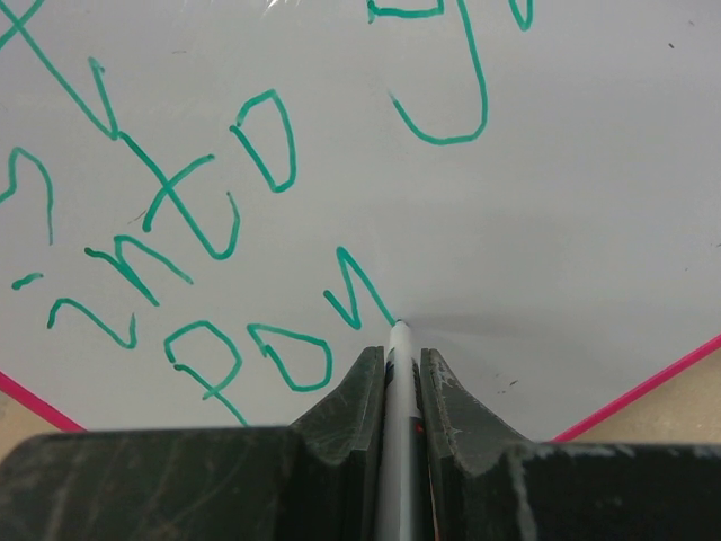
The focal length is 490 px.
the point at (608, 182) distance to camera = 16.5 cm
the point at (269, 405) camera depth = 20.0 cm
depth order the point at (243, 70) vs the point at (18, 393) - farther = the point at (18, 393)
